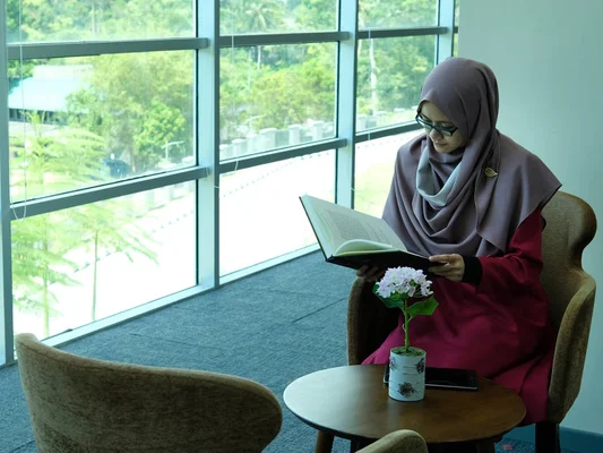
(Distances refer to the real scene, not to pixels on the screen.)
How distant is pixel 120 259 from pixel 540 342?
2674mm

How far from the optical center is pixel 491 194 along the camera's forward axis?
2.82m

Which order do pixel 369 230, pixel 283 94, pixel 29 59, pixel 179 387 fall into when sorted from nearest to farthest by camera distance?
pixel 179 387
pixel 369 230
pixel 29 59
pixel 283 94

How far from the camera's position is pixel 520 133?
336 centimetres

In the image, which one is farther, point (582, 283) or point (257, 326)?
point (257, 326)

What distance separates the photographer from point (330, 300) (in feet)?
17.5

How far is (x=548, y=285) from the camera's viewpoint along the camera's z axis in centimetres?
302

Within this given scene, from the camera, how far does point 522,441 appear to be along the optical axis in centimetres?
345

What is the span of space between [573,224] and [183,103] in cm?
287

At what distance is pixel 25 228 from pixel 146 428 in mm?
2837

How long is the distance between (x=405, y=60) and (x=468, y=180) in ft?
16.6

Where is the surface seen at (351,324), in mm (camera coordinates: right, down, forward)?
(142, 280, 2907)

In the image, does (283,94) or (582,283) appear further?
(283,94)

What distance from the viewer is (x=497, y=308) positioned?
9.11 feet

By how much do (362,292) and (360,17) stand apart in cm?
439

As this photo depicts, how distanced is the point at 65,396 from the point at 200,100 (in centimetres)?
380

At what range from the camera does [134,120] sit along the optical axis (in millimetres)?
5025

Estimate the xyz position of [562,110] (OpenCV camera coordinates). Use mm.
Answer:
(836, -371, 3260)

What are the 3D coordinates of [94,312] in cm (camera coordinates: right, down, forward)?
(-99, 41, 485)

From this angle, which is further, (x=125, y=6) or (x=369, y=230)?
(x=125, y=6)

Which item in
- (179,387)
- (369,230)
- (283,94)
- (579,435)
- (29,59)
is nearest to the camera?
(179,387)

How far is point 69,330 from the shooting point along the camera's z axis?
4.68m

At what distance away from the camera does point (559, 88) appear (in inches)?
128
